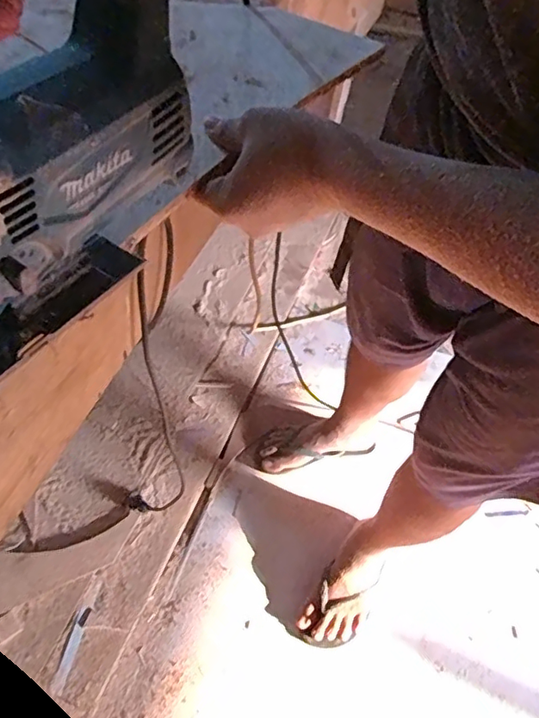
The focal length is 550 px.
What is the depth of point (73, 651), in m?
0.88
